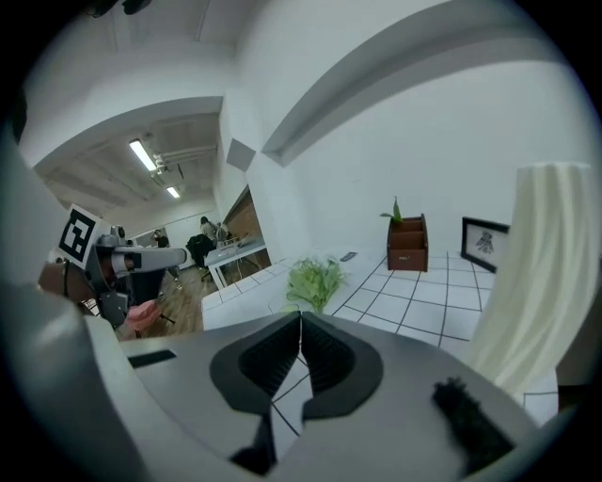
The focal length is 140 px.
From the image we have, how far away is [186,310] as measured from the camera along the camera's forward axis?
1839 millimetres

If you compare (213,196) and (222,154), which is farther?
(213,196)

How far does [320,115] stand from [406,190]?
58.7 cm

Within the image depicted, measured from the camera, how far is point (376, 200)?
1.855 feet

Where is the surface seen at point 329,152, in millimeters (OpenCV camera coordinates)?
(139, -464, 665)

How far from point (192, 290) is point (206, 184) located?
153.94 inches

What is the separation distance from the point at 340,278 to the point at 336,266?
0.054 meters

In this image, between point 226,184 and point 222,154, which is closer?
point 222,154

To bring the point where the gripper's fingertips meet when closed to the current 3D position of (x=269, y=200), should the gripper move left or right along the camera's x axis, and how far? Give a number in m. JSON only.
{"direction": "left", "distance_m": 0.238}

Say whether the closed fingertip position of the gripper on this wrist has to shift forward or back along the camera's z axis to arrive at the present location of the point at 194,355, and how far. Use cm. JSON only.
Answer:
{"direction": "back", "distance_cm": 6.5}

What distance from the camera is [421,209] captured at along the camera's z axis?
1.408 ft

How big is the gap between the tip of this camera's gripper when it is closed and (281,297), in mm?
286

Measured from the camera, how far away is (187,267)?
451.4 centimetres

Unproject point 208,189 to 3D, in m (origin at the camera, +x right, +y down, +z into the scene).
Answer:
(-3.751, -2.012, 4.818)

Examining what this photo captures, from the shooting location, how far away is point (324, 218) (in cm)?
86.5

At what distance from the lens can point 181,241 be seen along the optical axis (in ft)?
14.545

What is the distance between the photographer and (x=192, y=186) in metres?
4.208

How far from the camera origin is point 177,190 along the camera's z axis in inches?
148.98

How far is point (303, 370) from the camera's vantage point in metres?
0.173

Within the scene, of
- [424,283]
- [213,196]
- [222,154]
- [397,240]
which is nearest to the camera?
[424,283]

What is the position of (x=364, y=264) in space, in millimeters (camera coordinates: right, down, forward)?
(193, 74, 423)

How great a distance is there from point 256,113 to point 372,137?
86.8 centimetres

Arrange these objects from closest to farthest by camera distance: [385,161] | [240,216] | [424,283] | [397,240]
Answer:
1. [424,283]
2. [397,240]
3. [385,161]
4. [240,216]

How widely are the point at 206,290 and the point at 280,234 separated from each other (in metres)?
2.497

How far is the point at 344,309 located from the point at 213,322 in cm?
34.5

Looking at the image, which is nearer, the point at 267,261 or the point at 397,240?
the point at 397,240

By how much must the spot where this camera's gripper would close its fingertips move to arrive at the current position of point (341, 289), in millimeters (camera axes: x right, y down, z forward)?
(103, 68, 227)
